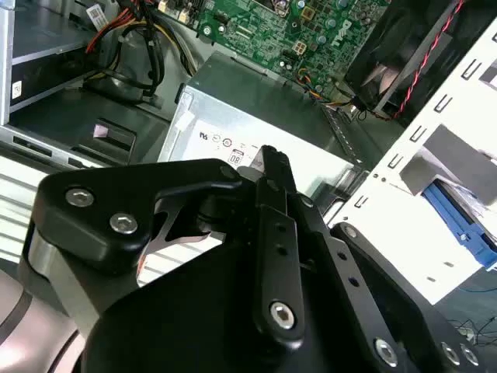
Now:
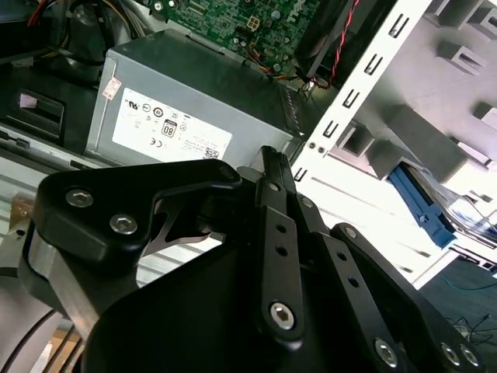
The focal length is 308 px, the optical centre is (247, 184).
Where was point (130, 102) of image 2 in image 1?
[201, 133]
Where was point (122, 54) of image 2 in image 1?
[197, 89]
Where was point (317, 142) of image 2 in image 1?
[381, 173]
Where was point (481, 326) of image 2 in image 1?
[488, 328]
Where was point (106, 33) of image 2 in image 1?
[155, 56]
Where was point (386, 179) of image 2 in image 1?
[420, 194]
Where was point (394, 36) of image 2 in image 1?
[466, 78]
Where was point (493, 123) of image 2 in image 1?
out of view
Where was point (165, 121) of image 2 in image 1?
[233, 151]
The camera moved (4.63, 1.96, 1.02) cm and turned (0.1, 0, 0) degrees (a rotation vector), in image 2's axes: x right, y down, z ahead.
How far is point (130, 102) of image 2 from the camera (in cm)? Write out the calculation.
Same point in image 1: (201, 133)
Lens distortion: small
With the camera's turn undone = (201, 133) rotated by (-0.1, 0, 0) degrees = (201, 134)
Shift in x = 201 - 130 = 71 px
Pixels from centre = 201 - 247 = -46 px
Depth = (focal length × move right - pixels from centre × move ahead) / shift = (308 × 4.63 - (-46) × 1.02) / 71 = (1426.04 - (-46.92)) / 71 = 1472.96 / 71 = 20.7 cm
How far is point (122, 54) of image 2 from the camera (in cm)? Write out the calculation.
Same point in image 1: (197, 89)
Lens distortion: small
With the camera's turn undone = (197, 89) rotated by (-0.1, 0, 0) degrees = (197, 90)
Shift in x = 197 - 122 = 75 px
Pixels from centre = 197 - 247 = -50 px
Depth = (focal length × move right - pixels from centre × move ahead) / shift = (308 × 4.63 - (-50) × 1.02) / 75 = (1426.04 - (-51)) / 75 = 1477.04 / 75 = 19.7 cm
